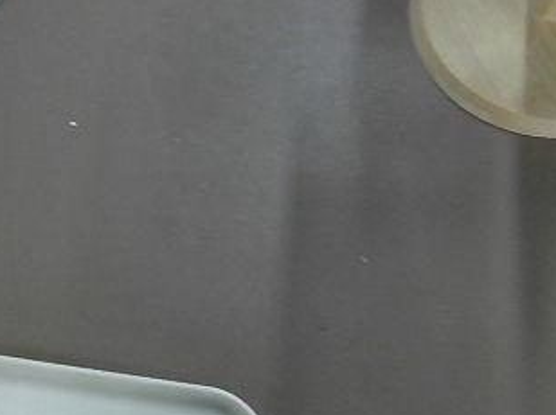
Input: Distance between the surface at (x=261, y=360) and the surface at (x=441, y=157) please
A) 6 inches
B) 3 inches
Output: A
Input: Distance between the surface at (x=191, y=254) and the surface at (x=418, y=141) please
Round it.
Output: 6 inches.
Input: Distance between the surface at (x=398, y=399) and the surface at (x=439, y=18) please
A) 19 inches
B) 9 inches
C) 41 inches
D) 91 inches
Output: B
